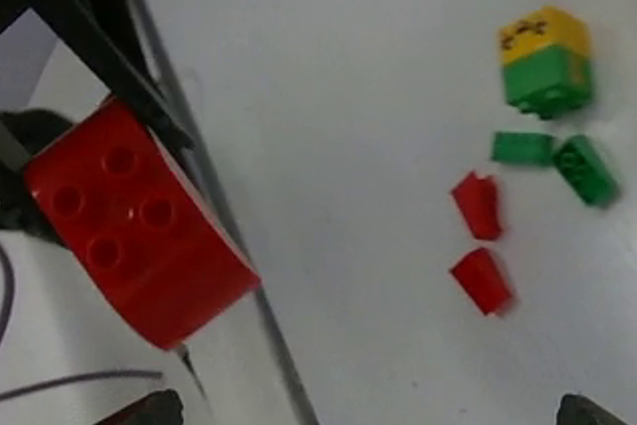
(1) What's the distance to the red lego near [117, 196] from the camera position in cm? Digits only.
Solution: 19.2
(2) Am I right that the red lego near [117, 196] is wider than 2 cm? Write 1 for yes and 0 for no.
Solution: 1
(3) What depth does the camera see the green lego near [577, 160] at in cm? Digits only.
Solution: 37.3
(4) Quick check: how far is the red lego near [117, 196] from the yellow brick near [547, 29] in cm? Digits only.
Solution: 24.7
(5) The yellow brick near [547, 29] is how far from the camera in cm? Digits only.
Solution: 36.8
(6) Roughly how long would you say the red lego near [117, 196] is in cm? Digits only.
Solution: 5.8
